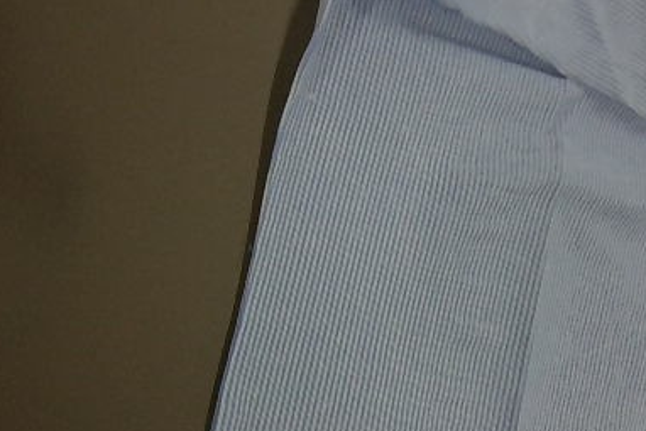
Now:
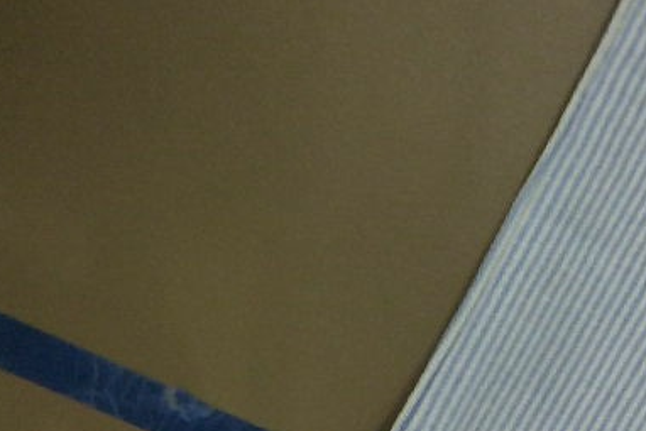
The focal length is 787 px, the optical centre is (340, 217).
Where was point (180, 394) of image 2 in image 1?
out of view
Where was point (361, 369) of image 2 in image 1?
out of view
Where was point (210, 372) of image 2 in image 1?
out of view
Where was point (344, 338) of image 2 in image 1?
out of view
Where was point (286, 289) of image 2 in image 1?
out of view
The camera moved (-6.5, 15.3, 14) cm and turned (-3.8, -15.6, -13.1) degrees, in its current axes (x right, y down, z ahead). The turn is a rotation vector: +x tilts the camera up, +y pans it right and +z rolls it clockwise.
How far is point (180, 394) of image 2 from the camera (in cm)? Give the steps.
In image 1: out of view, so can't triangulate
Estimated depth ≈ 15.6 cm
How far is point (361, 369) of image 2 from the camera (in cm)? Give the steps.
In image 1: out of view, so can't triangulate
Estimated depth ≈ 16.1 cm
